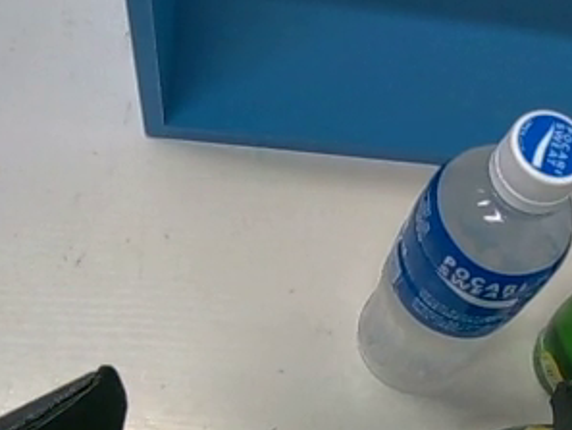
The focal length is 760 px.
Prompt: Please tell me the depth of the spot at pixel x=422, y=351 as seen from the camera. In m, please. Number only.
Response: 0.358

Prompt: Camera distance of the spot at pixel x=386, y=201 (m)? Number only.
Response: 0.472

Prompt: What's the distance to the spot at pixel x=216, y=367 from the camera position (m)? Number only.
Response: 0.413

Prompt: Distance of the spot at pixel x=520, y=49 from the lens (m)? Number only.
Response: 0.531

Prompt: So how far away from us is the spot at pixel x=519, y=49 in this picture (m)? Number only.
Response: 0.531

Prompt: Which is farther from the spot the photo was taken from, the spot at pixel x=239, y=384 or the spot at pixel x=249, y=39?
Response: spot at pixel x=249, y=39

